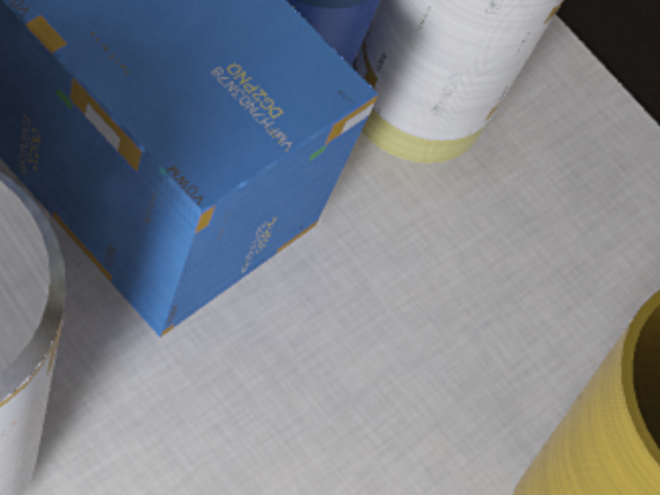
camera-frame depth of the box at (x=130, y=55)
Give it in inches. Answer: 15.6in
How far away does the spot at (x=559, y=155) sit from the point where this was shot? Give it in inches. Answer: 20.4in
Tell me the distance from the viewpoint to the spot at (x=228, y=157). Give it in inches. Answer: 15.3in
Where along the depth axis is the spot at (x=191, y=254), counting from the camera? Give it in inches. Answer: 15.7in
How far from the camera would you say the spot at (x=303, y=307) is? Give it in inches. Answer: 18.2in
